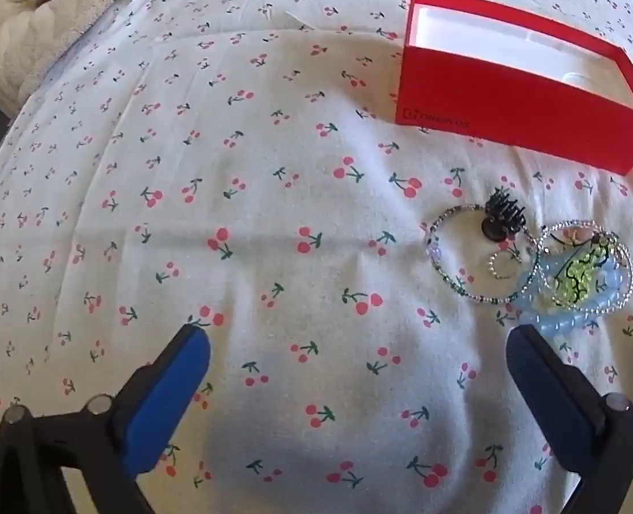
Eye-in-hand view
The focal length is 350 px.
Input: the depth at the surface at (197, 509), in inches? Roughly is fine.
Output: Roughly 5in
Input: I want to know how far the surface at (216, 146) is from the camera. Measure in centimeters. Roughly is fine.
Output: Roughly 21cm
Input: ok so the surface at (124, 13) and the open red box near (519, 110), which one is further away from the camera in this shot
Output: The surface at (124, 13)
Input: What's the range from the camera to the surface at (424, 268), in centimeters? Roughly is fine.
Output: Roughly 17cm
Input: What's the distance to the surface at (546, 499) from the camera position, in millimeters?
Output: Roughly 109mm
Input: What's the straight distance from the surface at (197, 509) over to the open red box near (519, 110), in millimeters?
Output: Roughly 267mm
